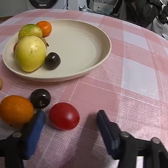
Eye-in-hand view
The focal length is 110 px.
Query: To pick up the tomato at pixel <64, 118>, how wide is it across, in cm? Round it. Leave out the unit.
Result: 3
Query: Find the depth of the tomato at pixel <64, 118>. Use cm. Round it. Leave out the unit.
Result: 11
